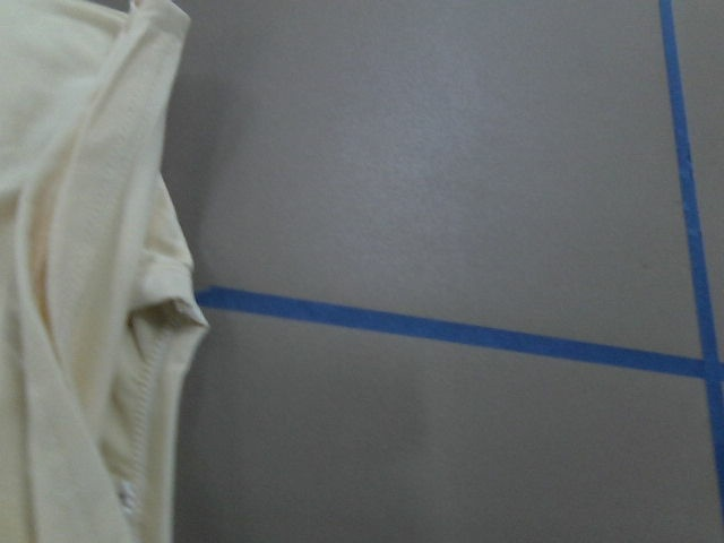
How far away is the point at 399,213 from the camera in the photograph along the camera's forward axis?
0.268 meters

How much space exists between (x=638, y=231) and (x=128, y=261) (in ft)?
0.861

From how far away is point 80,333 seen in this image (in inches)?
8.02

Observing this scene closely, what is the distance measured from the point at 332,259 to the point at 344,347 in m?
0.043

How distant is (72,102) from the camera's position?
0.232 meters

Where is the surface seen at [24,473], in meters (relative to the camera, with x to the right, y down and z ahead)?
(-0.123, 0.074, 0.189)

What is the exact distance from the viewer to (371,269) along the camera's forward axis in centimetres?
25.5

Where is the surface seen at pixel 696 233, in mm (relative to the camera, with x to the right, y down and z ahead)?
(191, -21, 299)

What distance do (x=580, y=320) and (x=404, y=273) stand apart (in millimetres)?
95

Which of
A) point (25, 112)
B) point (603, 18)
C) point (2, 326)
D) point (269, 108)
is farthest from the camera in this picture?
point (603, 18)

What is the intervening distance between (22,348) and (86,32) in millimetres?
149

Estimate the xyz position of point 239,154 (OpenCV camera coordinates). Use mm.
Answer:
(-62, -58, 261)

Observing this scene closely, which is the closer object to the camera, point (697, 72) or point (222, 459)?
point (222, 459)

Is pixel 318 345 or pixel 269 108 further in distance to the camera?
pixel 269 108

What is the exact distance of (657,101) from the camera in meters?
0.327

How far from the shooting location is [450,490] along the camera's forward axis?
22.9cm

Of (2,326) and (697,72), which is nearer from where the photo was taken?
(2,326)

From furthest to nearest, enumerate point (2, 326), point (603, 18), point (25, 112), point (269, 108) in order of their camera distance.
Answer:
1. point (603, 18)
2. point (269, 108)
3. point (25, 112)
4. point (2, 326)

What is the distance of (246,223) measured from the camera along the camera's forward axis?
250mm

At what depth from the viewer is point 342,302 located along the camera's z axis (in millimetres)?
247

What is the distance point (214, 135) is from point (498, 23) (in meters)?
0.189

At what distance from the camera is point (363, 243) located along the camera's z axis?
25.9cm

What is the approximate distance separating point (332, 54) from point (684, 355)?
24.8cm
